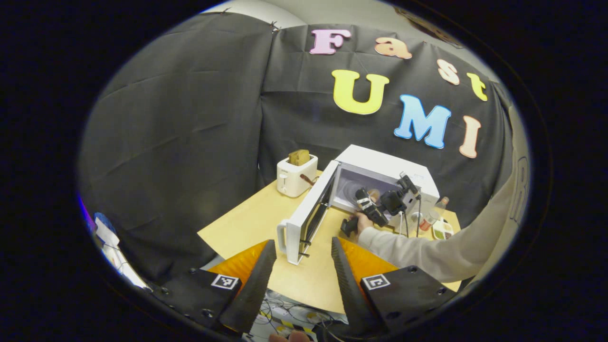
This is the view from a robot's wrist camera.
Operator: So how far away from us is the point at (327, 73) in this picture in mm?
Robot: 746 millimeters.
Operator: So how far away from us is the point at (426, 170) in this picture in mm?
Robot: 585 millimeters.
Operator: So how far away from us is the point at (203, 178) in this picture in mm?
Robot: 777 millimeters.
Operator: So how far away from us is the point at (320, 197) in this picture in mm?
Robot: 409 millimeters.
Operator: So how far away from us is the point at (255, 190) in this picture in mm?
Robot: 1189 millimeters.
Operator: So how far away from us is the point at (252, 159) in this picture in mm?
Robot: 1070 millimeters.
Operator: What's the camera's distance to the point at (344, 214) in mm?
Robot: 649 millimeters.
